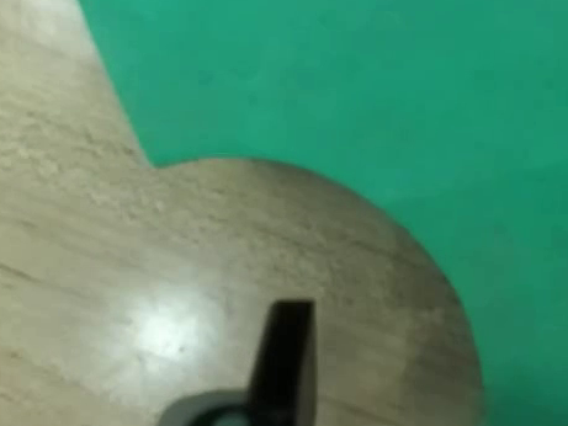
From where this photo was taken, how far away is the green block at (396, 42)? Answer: around 139 mm
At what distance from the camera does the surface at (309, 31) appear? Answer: around 143 mm
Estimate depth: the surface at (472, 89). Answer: around 136 mm
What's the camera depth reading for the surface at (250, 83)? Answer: around 148 mm
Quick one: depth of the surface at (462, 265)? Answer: around 141 mm
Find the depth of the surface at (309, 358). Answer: around 143 mm
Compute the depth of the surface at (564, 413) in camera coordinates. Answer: around 138 mm
